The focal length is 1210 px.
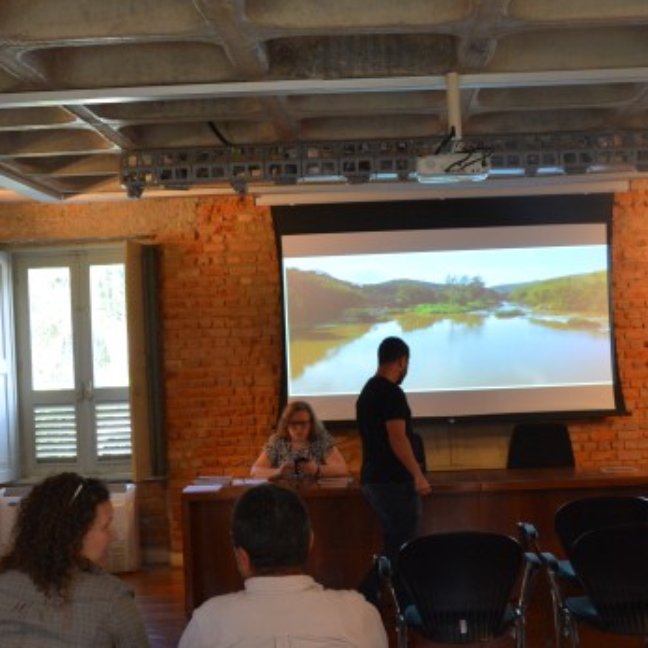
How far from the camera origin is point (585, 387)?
32.0ft

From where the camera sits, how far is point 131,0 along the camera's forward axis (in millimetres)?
5108

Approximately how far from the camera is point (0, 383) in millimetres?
10022

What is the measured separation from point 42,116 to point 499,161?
273 centimetres

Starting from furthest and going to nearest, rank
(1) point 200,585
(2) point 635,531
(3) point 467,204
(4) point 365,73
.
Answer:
(3) point 467,204 → (1) point 200,585 → (4) point 365,73 → (2) point 635,531

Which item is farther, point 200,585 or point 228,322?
point 228,322

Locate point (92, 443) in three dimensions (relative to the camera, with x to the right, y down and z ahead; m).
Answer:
(-1.93, 1.00, 10.22)

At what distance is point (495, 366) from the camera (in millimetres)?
9794

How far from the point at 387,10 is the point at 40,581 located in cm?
290

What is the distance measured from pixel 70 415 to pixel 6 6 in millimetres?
5636

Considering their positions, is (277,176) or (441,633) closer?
(441,633)

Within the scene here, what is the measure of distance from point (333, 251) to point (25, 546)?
6691 mm

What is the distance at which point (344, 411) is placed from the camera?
9.81 m

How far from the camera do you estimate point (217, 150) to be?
771cm

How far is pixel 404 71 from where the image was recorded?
5.87 metres

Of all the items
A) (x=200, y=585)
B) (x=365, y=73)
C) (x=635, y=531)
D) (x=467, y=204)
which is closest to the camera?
(x=635, y=531)

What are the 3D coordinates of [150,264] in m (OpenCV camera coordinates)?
(-1.40, -0.48, 9.86)

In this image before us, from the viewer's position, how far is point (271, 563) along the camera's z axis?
316cm

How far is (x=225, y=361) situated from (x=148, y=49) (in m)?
4.31

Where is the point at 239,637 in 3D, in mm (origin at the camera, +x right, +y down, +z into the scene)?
(-211, 789, 3032)

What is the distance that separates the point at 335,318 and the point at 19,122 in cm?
365

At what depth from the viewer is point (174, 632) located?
731cm

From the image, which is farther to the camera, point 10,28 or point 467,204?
point 467,204
